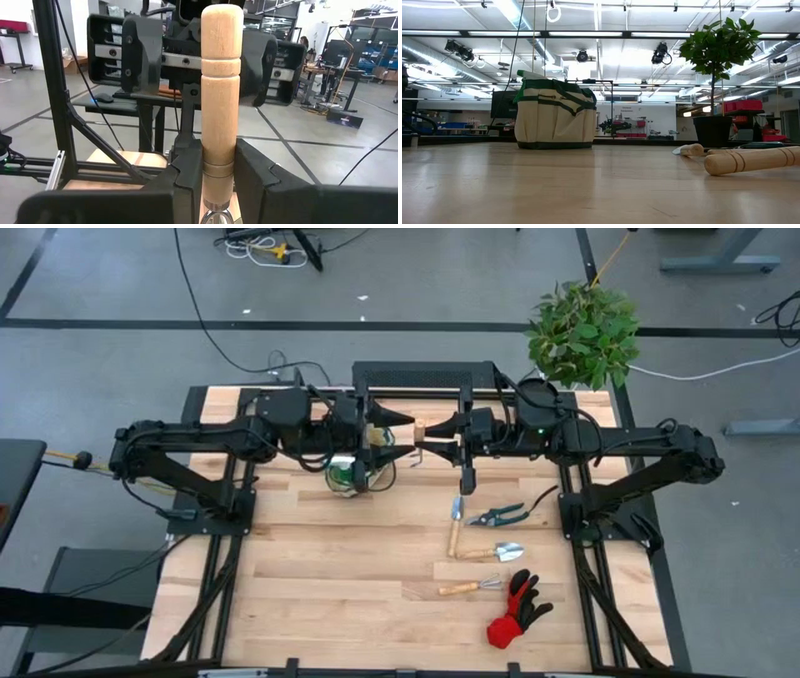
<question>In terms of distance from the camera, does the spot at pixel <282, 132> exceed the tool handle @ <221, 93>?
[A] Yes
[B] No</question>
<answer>A</answer>
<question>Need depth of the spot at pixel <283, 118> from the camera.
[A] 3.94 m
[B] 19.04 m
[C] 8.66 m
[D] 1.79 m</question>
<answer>A</answer>
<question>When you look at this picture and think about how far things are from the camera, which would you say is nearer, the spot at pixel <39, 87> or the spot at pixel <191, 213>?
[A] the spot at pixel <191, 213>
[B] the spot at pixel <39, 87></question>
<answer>A</answer>
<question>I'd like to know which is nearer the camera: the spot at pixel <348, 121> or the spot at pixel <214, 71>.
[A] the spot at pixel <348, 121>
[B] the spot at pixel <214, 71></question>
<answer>B</answer>
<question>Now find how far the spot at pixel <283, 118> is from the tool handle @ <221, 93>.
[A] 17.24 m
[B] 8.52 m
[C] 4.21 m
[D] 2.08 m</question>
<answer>C</answer>
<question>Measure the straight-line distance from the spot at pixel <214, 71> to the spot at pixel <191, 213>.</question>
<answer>0.05 m</answer>
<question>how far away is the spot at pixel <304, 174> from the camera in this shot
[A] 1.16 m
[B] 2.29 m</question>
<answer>B</answer>
